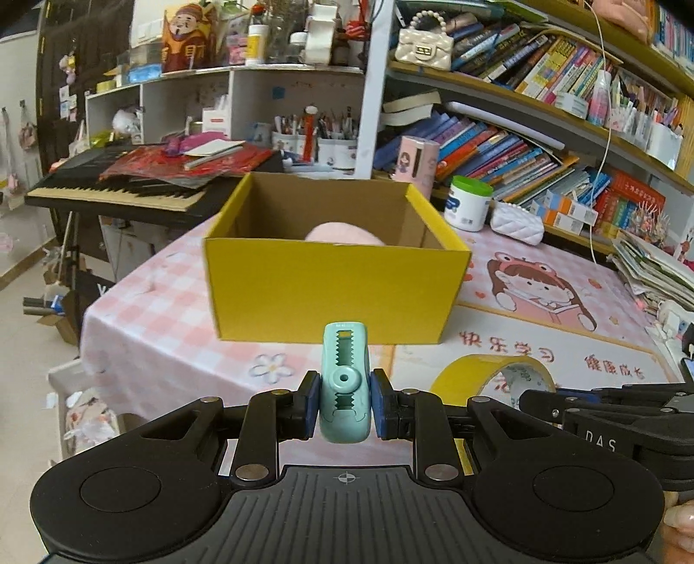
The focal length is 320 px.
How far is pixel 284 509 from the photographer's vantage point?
4.9 centimetres

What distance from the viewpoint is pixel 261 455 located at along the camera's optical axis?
0.216 feet

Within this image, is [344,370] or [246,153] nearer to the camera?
[344,370]

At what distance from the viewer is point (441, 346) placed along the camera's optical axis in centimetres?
35.2

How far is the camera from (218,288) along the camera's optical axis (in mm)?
278

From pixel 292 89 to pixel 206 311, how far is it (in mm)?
908

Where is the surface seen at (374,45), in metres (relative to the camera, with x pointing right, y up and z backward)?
(0.055, 0.553, -0.544)

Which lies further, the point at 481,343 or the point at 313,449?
the point at 481,343

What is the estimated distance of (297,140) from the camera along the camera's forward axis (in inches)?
34.86

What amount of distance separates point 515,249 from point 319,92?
0.77 meters

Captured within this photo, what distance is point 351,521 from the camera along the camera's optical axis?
4.7cm

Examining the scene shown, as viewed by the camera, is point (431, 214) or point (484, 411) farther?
point (431, 214)

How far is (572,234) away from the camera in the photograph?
673mm

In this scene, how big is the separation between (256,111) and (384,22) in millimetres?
518

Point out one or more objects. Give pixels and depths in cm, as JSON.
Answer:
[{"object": "keyboard", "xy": [117, 194], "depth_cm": 61.0}, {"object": "tape roll", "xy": [486, 376], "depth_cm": 16.0}, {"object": "open yellow cardboard box", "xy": [334, 286], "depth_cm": 28.6}, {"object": "pink plush toy", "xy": [342, 233], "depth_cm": 34.9}, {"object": "mint green clip", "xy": [345, 381], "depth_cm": 13.3}]

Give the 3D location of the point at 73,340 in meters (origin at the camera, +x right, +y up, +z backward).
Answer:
(-1.265, -0.188, -1.075)

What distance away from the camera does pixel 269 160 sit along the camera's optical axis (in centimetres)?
72.6

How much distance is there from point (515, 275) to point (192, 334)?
513 millimetres
